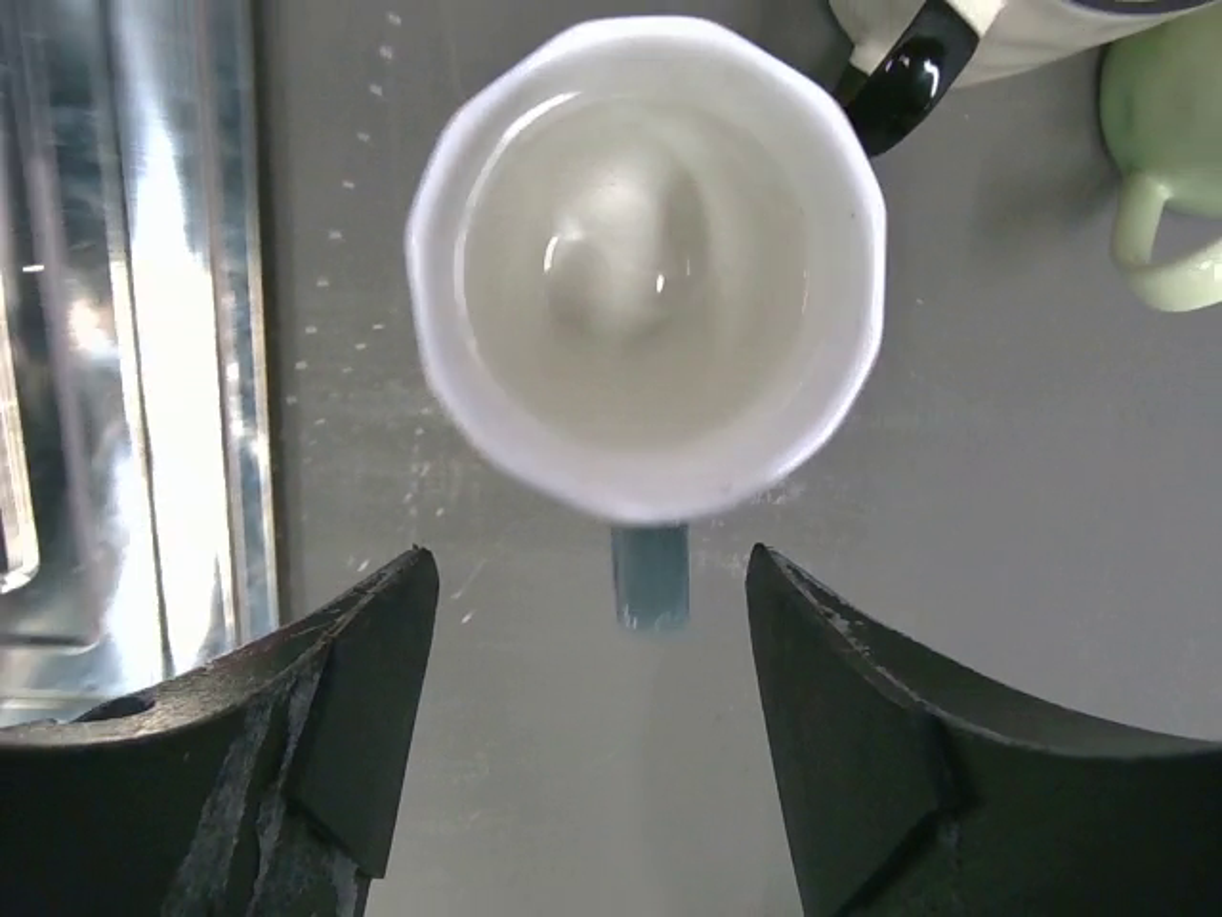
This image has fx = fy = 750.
Prompt: Of the white faceted ceramic mug at column 736, row 386 and the pale green cup at column 1159, row 94, which one is farther from the camera?
Response: The pale green cup

Prompt: For my lab report, what is the width of the white faceted ceramic mug at column 736, row 386?
Response: About 8.4 cm

Prompt: Work out how far the pale green cup at column 1159, row 94 is from the white faceted ceramic mug at column 736, row 386.
Response: About 16.5 cm

